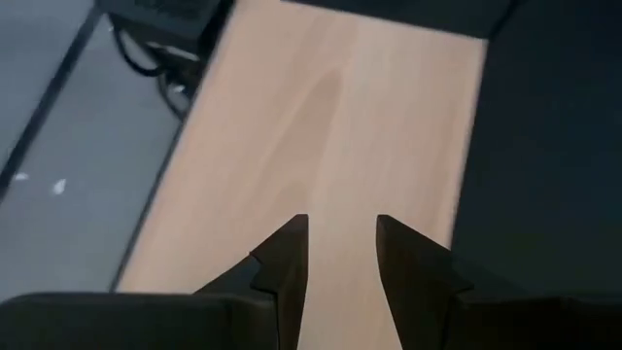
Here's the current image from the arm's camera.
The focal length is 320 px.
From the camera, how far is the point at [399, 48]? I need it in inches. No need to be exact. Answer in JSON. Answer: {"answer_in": 9}
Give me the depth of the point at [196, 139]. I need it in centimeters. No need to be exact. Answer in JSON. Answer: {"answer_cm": 22}
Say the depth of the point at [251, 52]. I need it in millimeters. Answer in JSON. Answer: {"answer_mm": 236}
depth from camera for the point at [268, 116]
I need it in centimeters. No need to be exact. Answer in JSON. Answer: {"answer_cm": 22}
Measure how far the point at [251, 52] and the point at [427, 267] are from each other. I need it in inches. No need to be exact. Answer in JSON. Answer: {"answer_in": 8}
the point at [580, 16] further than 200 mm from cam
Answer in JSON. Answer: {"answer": true}
